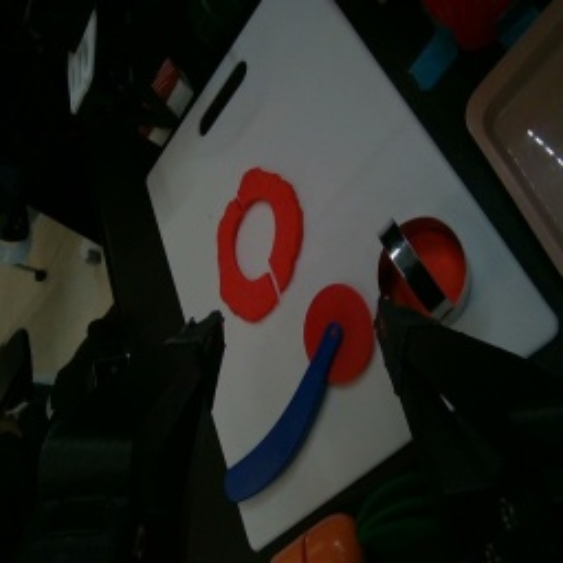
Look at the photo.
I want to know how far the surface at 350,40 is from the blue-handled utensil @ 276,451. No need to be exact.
28 centimetres
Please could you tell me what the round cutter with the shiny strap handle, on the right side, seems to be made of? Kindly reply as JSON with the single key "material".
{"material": "metal"}
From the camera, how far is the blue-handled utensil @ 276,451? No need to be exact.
29 centimetres
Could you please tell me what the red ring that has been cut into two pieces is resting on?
A white cutting board
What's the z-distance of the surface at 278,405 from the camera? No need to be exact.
30 centimetres
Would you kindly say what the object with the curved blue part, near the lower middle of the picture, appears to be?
A toy-like roller cutter with a red wheel
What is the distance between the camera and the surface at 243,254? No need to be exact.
35 centimetres
